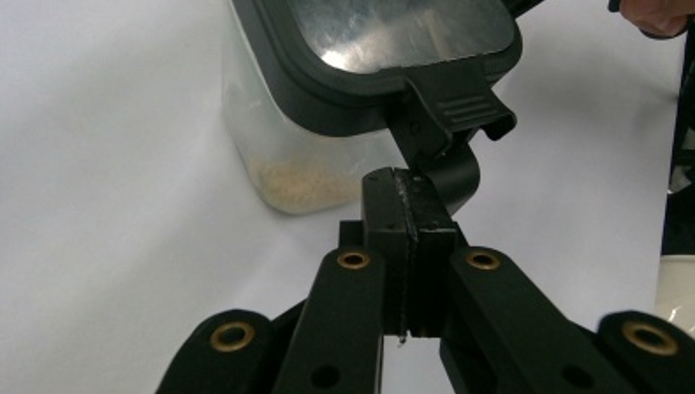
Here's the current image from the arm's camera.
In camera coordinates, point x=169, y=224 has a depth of 14.7cm.
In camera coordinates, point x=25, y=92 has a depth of 15.1cm.
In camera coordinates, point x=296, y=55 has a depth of 8.9cm.
